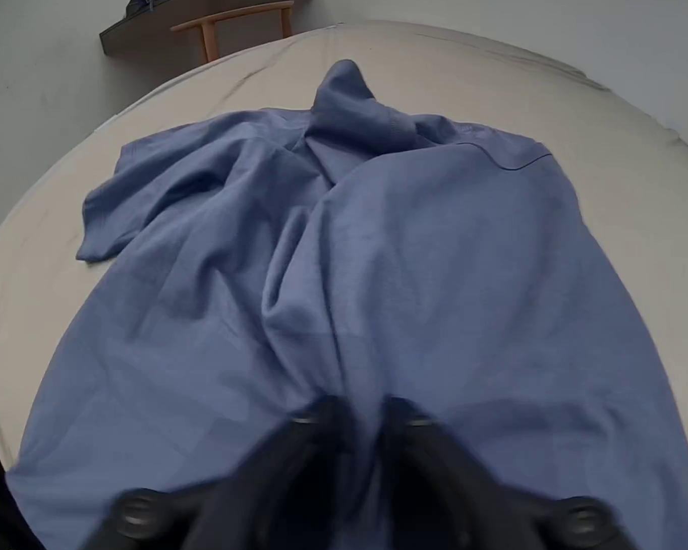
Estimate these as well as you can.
(1) Estimate depth: the point at (176, 323). Give it in centimeters. Format: JSON
Solution: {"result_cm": 15}
(2) Please report the distance between the lens and the point at (516, 188). Give it in centimeters. Format: JSON
Solution: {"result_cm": 20}
(3) Report the depth value at the point at (363, 126). Give it in centimeters. Format: JSON
Solution: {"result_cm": 21}
(4) i need the depth for the point at (411, 179)
Give it in centimeters. Format: JSON
Solution: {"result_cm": 18}
(5) The point at (361, 507) is how far from the camera (centimeters)? Format: JSON
Solution: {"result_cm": 10}
